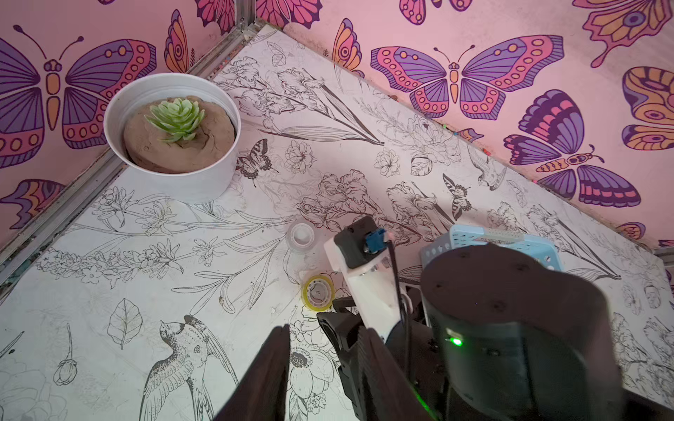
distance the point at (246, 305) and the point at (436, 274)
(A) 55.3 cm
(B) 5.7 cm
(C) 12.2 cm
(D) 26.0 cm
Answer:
(D)
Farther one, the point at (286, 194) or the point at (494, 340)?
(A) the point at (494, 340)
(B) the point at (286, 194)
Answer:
(B)
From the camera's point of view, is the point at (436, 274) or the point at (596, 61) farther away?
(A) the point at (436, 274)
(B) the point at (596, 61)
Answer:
(B)
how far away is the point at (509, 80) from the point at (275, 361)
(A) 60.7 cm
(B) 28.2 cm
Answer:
(A)
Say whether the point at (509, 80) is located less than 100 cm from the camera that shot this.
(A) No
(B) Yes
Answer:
(B)
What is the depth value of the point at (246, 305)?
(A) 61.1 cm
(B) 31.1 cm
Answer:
(B)
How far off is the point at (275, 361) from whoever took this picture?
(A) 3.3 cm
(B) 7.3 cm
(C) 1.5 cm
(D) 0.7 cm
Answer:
(B)
